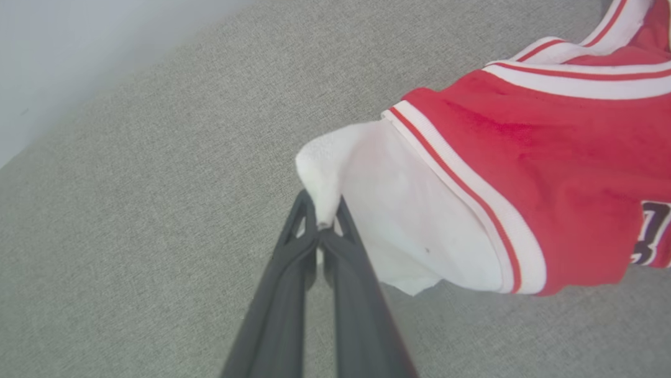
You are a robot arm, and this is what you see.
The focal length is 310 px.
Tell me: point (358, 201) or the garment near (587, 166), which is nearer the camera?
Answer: point (358, 201)
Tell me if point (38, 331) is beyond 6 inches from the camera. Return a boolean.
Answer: true
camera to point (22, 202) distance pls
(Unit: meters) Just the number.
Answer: 0.254
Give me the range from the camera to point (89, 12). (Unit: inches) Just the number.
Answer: 14.0
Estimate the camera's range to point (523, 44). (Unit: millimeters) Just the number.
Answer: 217
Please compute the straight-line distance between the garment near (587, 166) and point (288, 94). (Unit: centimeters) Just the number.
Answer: 19.5
